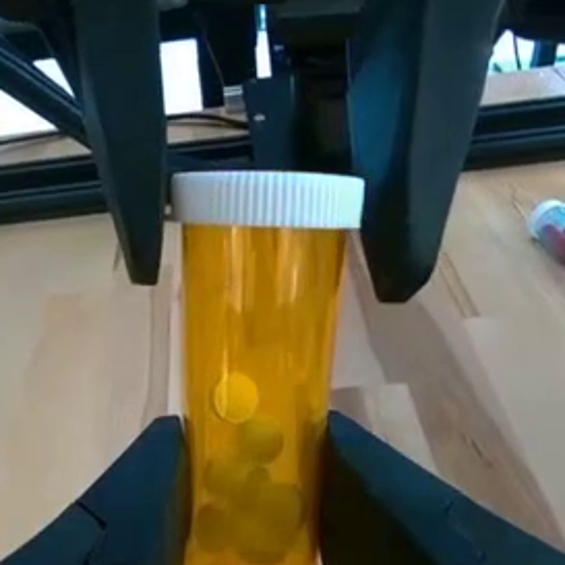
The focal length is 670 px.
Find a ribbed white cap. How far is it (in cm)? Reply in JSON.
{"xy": [230, 199], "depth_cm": 8.7}
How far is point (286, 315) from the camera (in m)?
0.090
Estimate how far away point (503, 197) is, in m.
0.493
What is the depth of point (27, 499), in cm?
34.0
